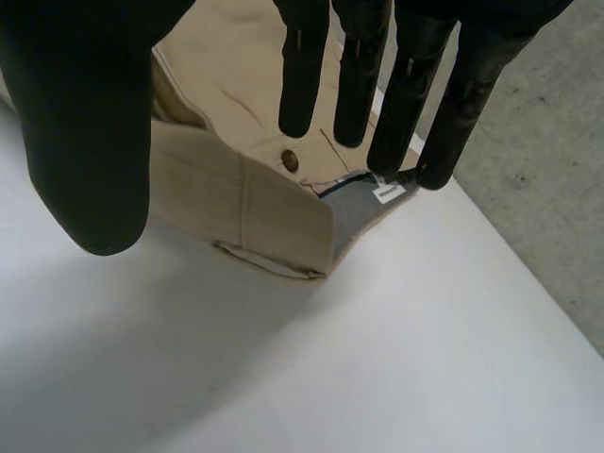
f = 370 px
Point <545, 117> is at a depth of 54 cm.
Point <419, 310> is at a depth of 35 cm.
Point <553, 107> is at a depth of 53 cm.
